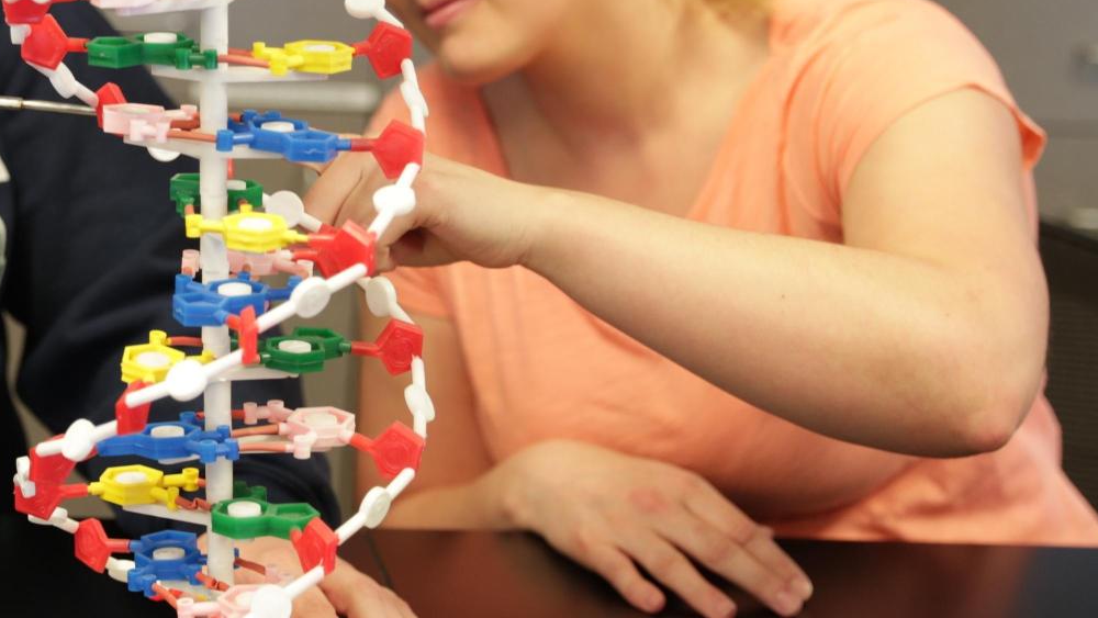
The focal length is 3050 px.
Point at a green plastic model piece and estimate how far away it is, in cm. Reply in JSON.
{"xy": [149, 53], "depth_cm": 135.9}
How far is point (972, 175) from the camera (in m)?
1.75
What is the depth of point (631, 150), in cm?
205.0
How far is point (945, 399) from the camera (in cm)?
162.3
